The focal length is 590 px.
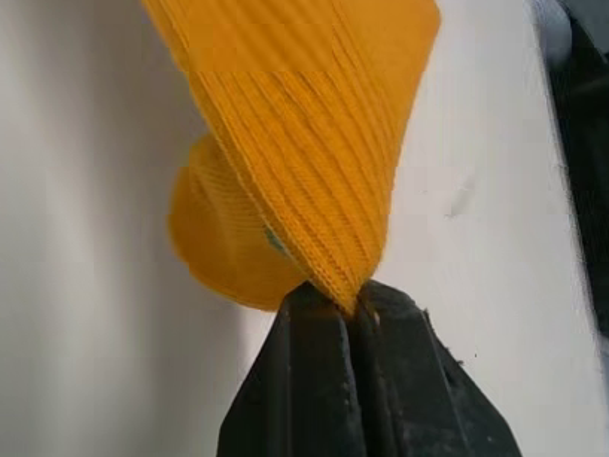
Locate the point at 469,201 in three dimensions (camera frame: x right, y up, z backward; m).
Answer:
(0.050, 0.008, -0.181)

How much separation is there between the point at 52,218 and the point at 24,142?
0.81 inches

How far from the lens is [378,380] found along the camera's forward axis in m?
0.068

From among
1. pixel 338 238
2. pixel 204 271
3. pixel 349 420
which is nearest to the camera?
pixel 349 420

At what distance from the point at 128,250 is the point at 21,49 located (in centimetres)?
6.0

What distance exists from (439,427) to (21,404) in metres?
0.093

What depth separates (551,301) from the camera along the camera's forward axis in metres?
0.179

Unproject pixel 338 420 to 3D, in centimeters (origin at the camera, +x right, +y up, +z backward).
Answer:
(0.4, -2.0, -6.2)

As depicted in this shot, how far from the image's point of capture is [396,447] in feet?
0.198

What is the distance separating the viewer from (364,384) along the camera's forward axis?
2.82 inches

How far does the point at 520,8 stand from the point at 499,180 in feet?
0.259

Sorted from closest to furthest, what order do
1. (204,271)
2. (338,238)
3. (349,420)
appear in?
(349,420) < (338,238) < (204,271)

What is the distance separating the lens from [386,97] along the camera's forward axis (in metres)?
0.103

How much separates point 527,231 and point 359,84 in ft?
0.359

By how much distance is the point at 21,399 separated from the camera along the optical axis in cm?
11.9

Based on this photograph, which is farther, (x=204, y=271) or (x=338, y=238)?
(x=204, y=271)

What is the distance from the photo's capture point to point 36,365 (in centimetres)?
12.2

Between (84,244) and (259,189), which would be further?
(84,244)

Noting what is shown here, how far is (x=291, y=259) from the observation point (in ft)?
0.297

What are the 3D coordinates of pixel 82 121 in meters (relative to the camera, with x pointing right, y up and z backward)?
(-0.055, 0.026, -0.144)

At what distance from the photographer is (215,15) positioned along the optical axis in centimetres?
9.3

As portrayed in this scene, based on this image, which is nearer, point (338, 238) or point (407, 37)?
point (338, 238)
